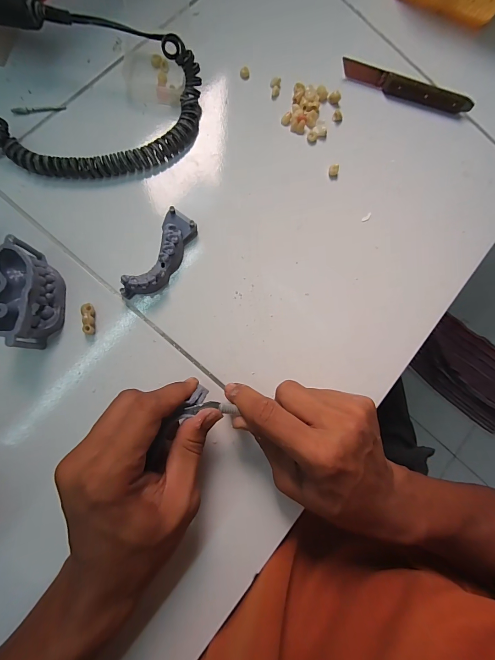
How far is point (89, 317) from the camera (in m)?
0.251
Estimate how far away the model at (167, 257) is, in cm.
26.5
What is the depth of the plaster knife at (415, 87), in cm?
32.5
